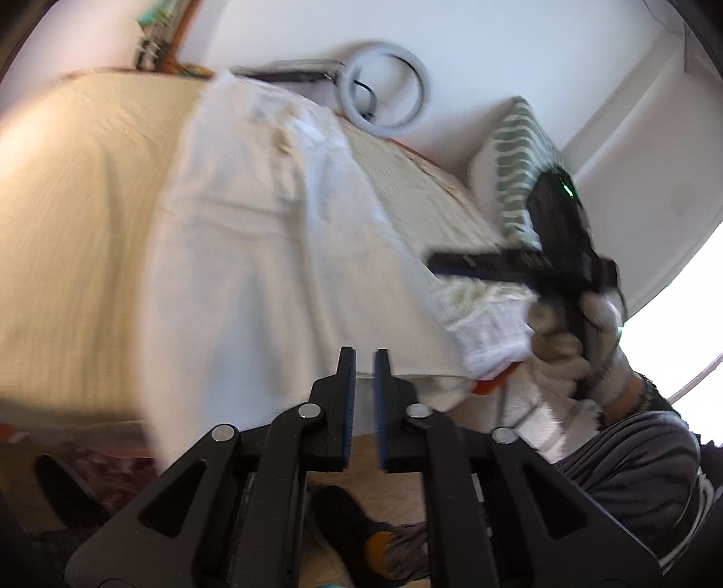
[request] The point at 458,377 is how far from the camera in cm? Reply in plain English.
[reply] The estimated depth of the point at 458,377 from the camera is 19.8 cm.
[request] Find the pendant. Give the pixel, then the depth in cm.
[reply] I can't tell, because I don't see any pendant.
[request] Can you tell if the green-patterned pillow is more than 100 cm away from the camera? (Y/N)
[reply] N
